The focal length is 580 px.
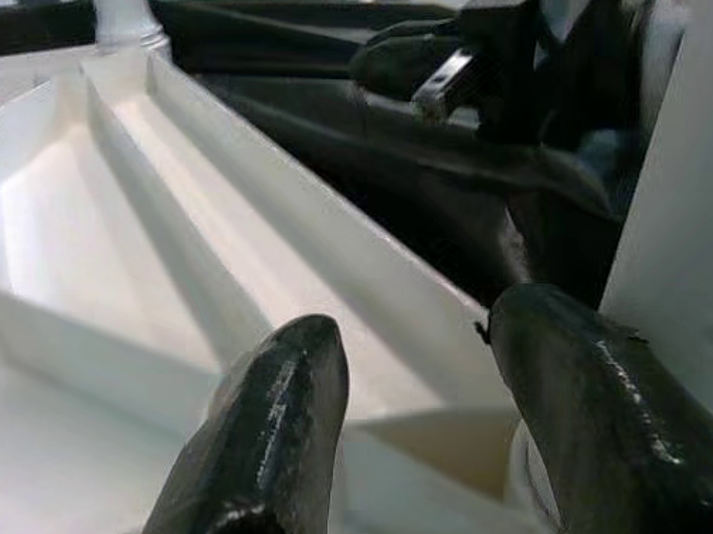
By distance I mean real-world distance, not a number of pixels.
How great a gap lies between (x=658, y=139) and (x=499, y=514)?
0.224 feet

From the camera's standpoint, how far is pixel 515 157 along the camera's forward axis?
214mm

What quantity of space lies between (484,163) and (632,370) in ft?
0.528

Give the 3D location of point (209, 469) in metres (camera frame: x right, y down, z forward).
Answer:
(-0.016, 0.022, 0.062)

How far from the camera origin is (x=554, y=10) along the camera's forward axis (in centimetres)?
18.6

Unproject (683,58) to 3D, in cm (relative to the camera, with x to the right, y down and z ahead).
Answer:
(4.3, -2.7, 7.2)

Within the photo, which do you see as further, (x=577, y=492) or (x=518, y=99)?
(x=518, y=99)

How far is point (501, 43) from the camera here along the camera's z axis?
0.191 metres

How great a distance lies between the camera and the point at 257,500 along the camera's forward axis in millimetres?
58

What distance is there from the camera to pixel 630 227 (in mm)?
84

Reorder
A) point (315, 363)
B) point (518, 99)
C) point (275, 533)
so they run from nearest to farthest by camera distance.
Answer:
point (275, 533), point (315, 363), point (518, 99)

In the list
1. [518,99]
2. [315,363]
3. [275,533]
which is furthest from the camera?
[518,99]

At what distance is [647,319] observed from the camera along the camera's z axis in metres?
0.084

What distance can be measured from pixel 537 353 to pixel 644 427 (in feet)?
0.073

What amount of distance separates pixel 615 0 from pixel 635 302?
0.462ft

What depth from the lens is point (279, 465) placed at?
0.062 meters

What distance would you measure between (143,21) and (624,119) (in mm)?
381

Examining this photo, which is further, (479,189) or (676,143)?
(479,189)

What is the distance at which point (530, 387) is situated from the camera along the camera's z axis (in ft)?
0.278

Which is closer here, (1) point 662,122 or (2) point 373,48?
(1) point 662,122

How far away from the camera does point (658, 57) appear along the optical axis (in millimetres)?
180

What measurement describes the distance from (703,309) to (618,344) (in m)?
0.017

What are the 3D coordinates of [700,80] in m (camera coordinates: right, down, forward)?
(0.044, -0.024, 0.071)
